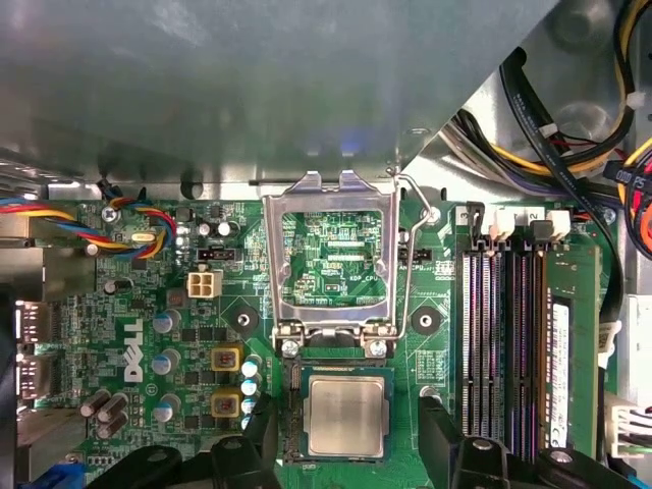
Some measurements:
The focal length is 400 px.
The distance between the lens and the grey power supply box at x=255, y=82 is 7.1 centimeters.
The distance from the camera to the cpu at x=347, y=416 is 16.3 centimeters.
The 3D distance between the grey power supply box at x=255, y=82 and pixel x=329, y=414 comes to 13.4 centimeters.
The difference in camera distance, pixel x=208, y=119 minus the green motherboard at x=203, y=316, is -7.9 centimeters.
